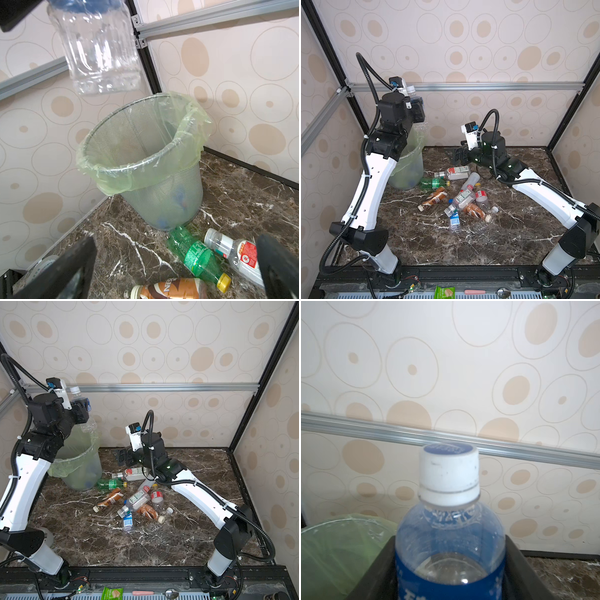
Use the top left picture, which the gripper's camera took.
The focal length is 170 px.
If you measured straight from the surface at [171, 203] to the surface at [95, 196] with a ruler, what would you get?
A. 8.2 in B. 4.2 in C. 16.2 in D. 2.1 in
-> C.
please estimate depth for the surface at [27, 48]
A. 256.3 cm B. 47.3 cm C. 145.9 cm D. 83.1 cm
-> B.
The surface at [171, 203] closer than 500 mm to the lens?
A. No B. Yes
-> B.
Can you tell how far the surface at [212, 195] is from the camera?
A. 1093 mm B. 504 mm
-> B.
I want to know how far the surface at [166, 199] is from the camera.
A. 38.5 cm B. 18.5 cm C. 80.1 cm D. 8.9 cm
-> A.
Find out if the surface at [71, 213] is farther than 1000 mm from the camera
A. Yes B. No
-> B.
